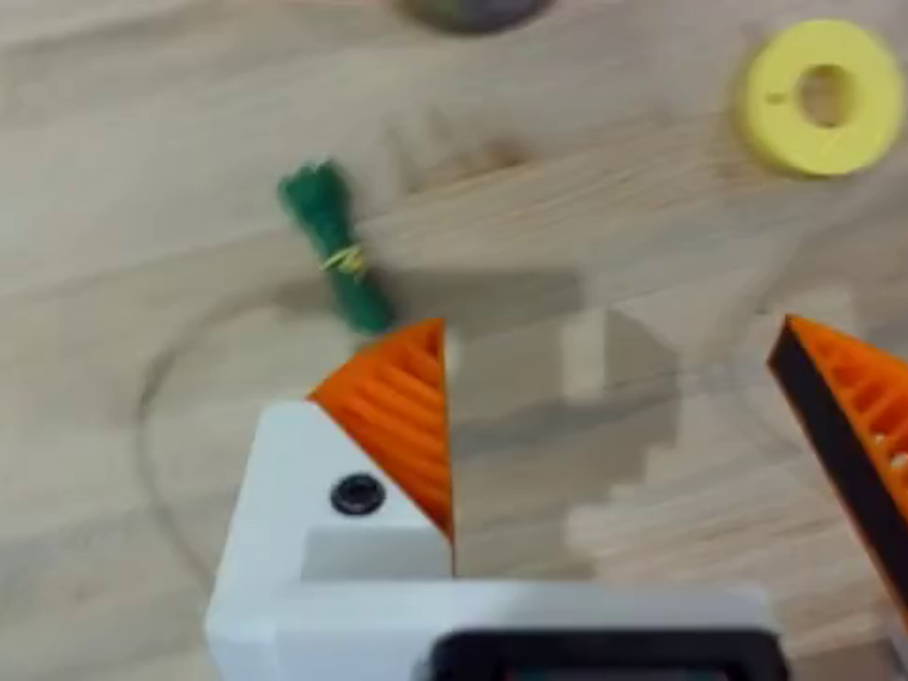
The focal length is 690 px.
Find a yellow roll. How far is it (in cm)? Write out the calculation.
Position in the image: (816, 150)
Endpoints: (744, 97), (903, 97)
Apparent size = 903 - 744 = 159 px
Real size ~ 9.6 cm
Distance from the camera = focal length * real size / apparent size = 690 * 9.6 / 159 = 41.7 cm
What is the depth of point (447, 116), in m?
0.422
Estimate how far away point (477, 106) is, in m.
0.423
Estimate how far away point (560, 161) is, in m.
0.422
